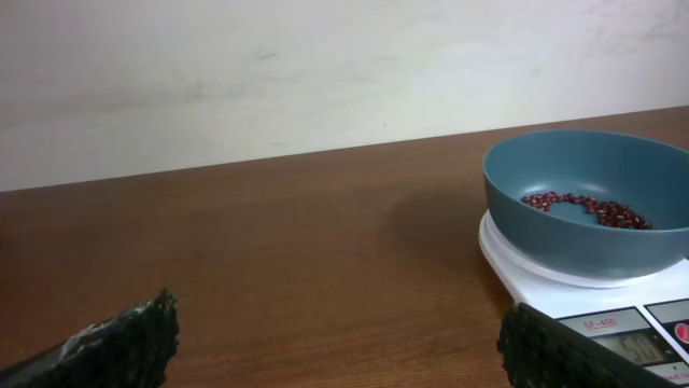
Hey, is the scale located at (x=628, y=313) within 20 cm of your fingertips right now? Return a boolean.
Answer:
False
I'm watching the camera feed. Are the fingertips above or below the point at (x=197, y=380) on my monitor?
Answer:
In the picture, the fingertips are above the point at (x=197, y=380).
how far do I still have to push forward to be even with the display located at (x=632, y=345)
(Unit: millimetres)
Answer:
99 mm in the pointing direction.
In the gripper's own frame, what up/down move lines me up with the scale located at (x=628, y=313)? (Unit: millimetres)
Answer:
Shift 120 mm down.
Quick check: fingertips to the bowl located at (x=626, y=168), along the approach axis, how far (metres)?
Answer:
0.235 m or so.
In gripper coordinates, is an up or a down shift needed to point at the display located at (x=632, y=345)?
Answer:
It's down.
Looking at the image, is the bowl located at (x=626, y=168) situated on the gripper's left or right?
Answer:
That's right.
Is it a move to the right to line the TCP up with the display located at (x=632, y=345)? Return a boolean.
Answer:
True
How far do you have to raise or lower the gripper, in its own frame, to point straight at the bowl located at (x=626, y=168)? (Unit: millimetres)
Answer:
It's 50 mm down.
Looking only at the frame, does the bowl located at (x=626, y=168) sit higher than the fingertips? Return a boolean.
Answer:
True.
